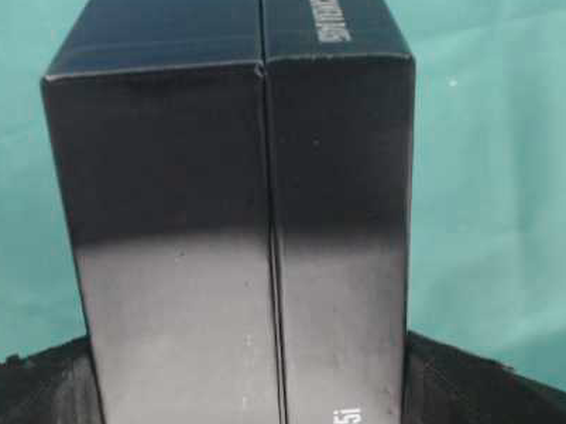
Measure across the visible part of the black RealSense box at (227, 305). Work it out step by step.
True size ≈ 5.1 cm
Edge pixels: (82, 305), (405, 305)
Size in pixels = 405 − 82 = 323 px
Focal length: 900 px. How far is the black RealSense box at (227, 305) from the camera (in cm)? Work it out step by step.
Distance from the camera = focal length × true size ÷ size in pixels = 900 × 5.1 ÷ 323 = 14.2 cm
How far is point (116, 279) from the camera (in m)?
0.139
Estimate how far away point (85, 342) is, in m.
0.151
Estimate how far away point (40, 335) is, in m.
0.490
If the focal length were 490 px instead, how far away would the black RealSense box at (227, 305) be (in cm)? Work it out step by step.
Distance from the camera = focal length × true size ÷ size in pixels = 490 × 5.1 ÷ 323 = 7.7 cm
